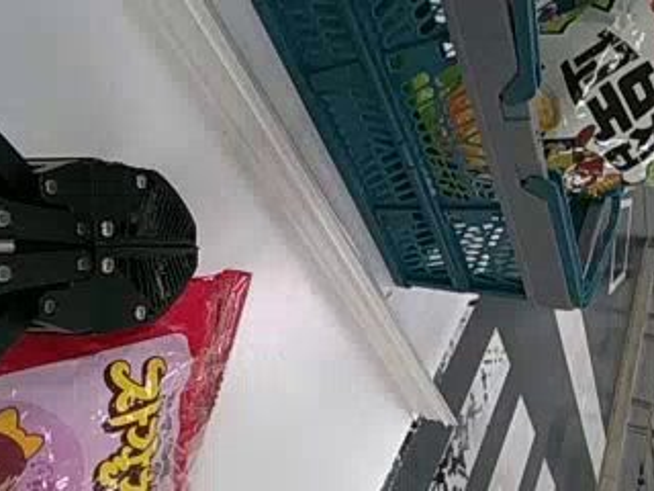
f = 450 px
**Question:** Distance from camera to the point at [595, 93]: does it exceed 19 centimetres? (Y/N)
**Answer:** Y

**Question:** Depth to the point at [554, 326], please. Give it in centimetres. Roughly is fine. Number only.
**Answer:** 347

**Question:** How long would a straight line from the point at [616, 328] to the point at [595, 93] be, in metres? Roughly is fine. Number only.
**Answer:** 6.39

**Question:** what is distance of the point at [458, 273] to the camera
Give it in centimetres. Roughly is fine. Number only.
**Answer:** 36

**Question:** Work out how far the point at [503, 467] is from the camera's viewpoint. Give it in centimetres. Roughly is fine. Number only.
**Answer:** 281

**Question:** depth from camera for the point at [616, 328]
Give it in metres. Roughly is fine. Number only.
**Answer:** 5.56

